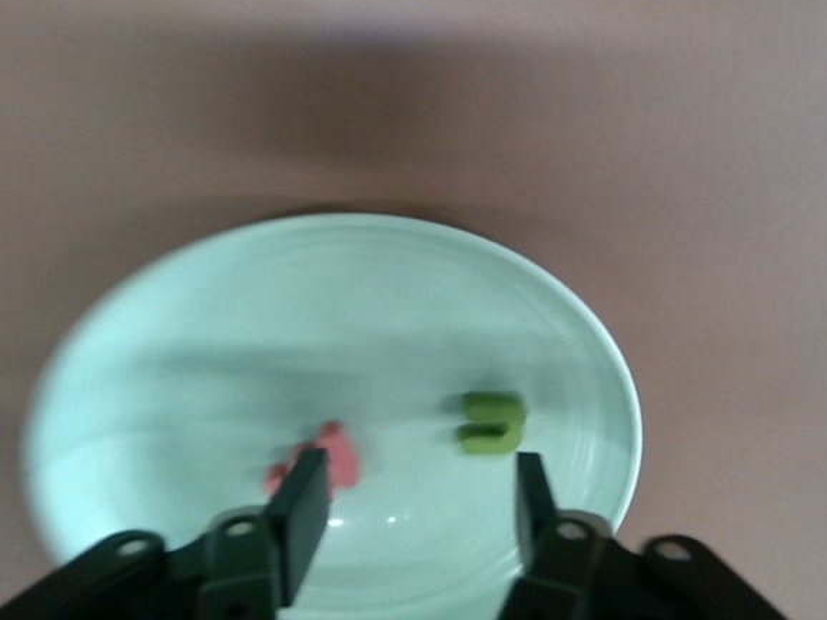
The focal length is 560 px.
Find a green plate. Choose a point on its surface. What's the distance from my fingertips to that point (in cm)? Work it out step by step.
Where the fingertips would meet: at (425, 480), depth ≈ 16.4 cm
Green plate: at (272, 330), depth ≈ 18.2 cm
Ahead = object depth - fingertip depth = 18.2 - 16.4 = 1.8 cm
Right of the fingertips ≈ -5.1 cm
Down from the fingertips ≈ -4.3 cm
Straight-line distance = √(ahead² + right² + down²) = √(1.8² + (-5.1)² + (-4.3)²) = 6.9 cm
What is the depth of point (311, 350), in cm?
18.7
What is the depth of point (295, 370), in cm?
19.0
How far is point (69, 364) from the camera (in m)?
0.154
